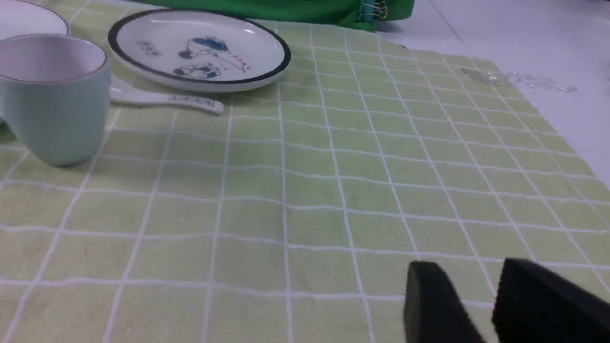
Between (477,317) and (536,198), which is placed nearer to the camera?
(477,317)

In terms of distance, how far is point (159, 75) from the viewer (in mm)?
400

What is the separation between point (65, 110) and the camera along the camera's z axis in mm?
281

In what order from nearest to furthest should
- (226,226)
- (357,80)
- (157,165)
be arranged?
(226,226) → (157,165) → (357,80)

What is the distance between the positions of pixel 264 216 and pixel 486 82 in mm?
411

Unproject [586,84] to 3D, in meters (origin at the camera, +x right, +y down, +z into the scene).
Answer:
(0.405, -0.142, 0.644)

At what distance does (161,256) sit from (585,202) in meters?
0.372

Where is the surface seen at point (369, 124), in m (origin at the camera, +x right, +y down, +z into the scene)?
(0.057, -0.057, 0.445)

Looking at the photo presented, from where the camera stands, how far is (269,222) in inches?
12.27

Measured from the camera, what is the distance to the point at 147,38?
18.44 inches

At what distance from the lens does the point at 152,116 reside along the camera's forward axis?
0.386 meters

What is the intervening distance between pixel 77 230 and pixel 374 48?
459mm

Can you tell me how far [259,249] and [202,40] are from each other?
0.994 feet

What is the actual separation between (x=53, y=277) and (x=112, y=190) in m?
0.078

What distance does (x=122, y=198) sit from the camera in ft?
1.000

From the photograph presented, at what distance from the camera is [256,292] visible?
264 millimetres

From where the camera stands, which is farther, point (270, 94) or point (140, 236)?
point (270, 94)

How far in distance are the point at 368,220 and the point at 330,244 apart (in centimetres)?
4.3

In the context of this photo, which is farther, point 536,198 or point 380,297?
point 536,198

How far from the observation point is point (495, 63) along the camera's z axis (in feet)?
2.122

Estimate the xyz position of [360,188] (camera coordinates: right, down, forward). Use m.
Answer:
(0.039, 0.008, 0.360)

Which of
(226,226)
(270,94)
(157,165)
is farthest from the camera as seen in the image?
(270,94)

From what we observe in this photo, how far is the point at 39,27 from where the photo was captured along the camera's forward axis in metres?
0.444
